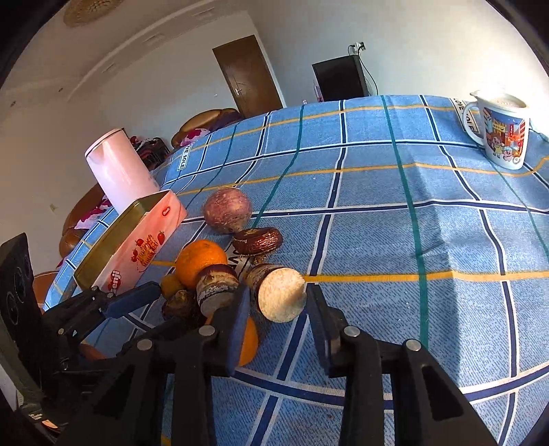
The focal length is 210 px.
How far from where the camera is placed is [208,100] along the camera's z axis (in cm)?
333.0

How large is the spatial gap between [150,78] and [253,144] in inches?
174.78

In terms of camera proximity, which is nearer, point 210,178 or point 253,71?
point 210,178

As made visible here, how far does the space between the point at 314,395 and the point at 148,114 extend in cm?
470.2

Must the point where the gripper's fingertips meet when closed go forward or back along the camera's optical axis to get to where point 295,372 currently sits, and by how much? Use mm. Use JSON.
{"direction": "back", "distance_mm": 26}

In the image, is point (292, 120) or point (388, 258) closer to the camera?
point (388, 258)

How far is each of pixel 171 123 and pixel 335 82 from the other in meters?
3.400

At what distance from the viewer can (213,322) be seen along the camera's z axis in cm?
8.6

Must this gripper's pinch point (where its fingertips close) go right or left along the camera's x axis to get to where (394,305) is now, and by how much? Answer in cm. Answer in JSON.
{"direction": "right", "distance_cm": 7.1}

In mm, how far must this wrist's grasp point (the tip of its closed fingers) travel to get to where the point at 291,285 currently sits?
14

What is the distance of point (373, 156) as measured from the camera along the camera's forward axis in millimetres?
245

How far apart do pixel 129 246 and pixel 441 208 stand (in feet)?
1.105

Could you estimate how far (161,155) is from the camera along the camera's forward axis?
337.2 centimetres

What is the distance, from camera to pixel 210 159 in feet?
1.383

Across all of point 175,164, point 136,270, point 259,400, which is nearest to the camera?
point 259,400

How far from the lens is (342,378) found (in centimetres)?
9.1

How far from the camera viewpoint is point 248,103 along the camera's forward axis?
11.872 feet

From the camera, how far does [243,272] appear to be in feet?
0.569

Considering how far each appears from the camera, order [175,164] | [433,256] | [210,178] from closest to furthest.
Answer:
[433,256] < [210,178] < [175,164]

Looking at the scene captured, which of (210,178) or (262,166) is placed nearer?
(262,166)

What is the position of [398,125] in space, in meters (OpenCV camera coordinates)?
(0.190, -0.175, 0.258)

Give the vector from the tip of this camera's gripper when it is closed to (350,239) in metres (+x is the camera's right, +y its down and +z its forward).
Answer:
(0.057, -0.034, 0.032)

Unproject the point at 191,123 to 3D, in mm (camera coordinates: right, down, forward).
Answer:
(-1554, -2056, 3226)

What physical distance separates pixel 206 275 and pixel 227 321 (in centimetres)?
6.5

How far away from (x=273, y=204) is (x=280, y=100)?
14.676 feet

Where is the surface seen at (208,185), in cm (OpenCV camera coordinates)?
(-12.4, -9.1, 35.7)

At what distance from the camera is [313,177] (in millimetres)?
251
